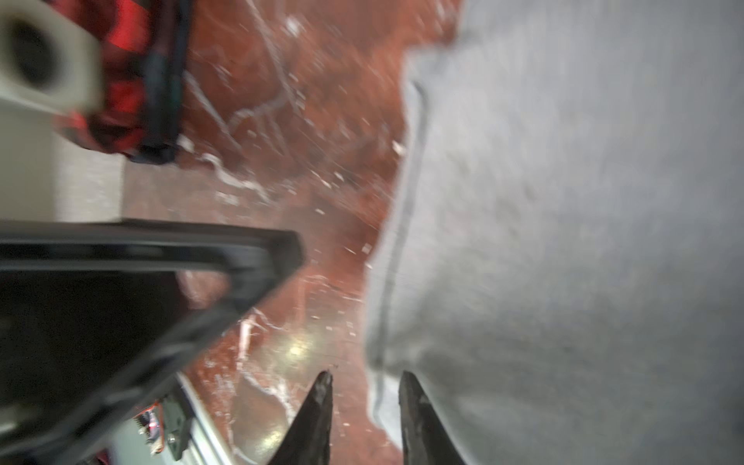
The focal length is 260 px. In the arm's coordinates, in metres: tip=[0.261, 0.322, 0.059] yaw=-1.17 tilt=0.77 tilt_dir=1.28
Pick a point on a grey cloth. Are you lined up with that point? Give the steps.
Grey cloth: pixel (608, 226)
Where the gripper would land if lowered straight down: (417, 338)
Gap right in the picture ≈ 0.071 m
Gap up in the picture ≈ 0.052 m
Picture right, in the arm's axes = (cos(yaw), sin(yaw)) = (cos(-1.17), sin(-1.17)) = (0.390, -0.921)
Picture up, in the arm's axes = (-sin(yaw), cos(yaw)) = (0.921, 0.390)
Move = gap right × picture right + gap up × picture up = 0.071 × (0.390, -0.921) + 0.052 × (0.921, 0.390) = (0.076, -0.045) m
Goal = tip + move = (0.261, 0.322) + (0.076, -0.045) = (0.337, 0.277) m
Length of the move = √(0.076² + (-0.045)²) = 0.088 m
Lined up (within 0.02 m)? 0.088 ≥ 0.02, so no
